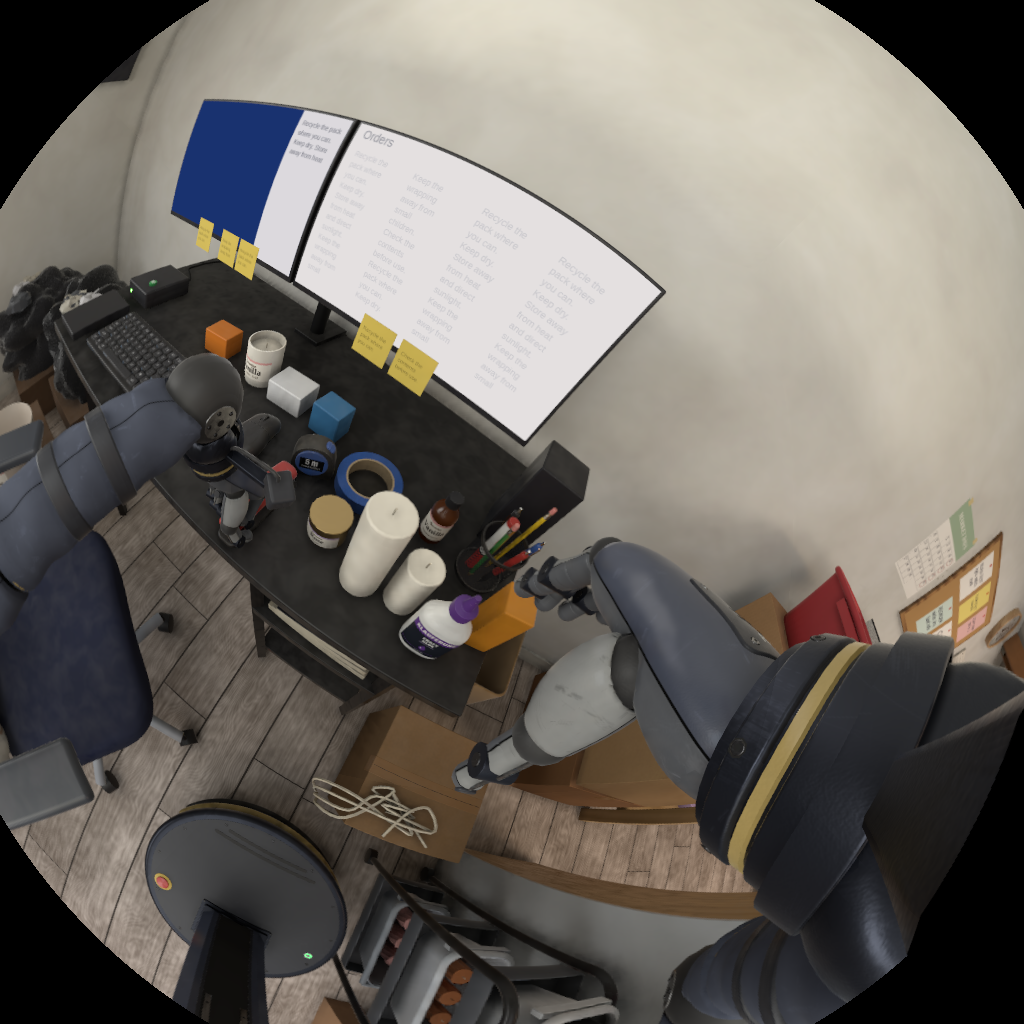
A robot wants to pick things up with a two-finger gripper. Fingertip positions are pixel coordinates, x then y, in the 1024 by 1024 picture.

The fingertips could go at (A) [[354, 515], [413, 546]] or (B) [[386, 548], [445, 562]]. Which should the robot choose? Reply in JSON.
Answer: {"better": "A", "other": "finger_hits_object"}

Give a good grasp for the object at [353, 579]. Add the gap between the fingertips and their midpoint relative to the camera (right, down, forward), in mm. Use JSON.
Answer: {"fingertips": [[354, 509], [416, 545]], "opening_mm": 79, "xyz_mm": [-138, 17, 374]}

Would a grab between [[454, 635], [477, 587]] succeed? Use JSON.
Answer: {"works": true}

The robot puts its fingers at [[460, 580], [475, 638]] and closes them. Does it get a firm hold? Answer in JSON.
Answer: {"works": true}

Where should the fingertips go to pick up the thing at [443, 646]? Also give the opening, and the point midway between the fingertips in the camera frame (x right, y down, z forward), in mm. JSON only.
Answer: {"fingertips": [[447, 588], [483, 627]], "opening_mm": 58, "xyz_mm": [-50, 104, 373]}

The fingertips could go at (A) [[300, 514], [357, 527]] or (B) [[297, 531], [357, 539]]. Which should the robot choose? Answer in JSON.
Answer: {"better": "A", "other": "blocked"}

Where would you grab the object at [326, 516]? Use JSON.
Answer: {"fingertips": [[298, 528], [357, 529]]}

